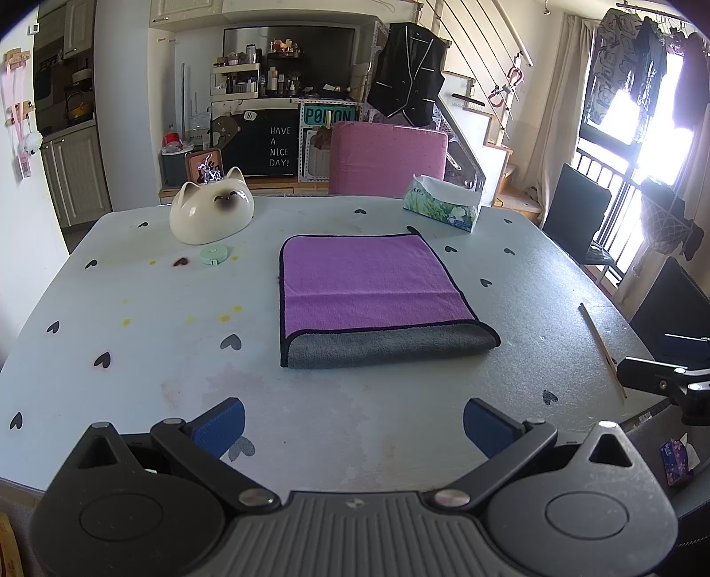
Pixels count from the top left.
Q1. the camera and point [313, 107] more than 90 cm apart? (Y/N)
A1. Y

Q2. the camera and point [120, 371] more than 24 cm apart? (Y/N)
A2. Y

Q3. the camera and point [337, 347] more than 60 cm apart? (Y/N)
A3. N

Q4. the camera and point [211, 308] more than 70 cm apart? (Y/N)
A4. N

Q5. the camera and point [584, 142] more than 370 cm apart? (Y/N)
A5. N

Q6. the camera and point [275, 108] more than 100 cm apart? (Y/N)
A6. Y

